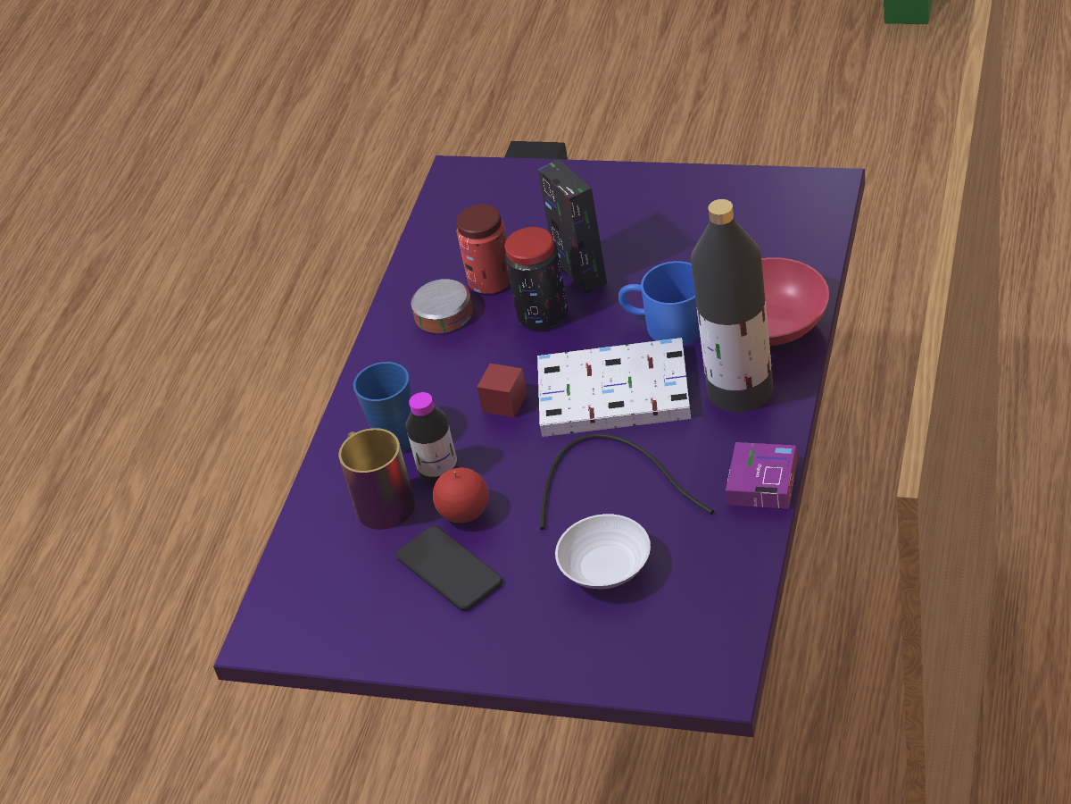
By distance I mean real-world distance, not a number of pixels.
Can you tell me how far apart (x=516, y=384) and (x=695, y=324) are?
10.30 inches

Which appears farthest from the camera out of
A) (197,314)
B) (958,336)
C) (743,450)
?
(197,314)

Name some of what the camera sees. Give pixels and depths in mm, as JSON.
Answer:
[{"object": "bottle", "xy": [732, 313], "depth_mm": 2561}, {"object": "cup", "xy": [386, 398], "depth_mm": 2637}]

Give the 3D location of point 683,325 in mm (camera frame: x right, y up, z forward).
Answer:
(200, 104, 2765)

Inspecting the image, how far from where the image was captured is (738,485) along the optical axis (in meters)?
2.548

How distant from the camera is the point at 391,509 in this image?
2.603m

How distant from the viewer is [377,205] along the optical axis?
455.7 cm

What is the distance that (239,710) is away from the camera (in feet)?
11.716

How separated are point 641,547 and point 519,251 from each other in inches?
19.19

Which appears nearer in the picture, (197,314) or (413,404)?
(413,404)

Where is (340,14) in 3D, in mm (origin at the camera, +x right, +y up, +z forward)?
(-493, 977, 5146)

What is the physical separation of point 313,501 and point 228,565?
3.922 ft

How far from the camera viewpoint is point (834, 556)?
3.624 metres

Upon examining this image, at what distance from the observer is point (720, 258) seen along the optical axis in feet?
8.253

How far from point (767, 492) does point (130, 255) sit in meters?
2.390

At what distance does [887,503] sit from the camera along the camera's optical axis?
145.45 inches

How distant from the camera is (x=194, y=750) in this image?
3.522 m

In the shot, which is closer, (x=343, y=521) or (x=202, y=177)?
(x=343, y=521)
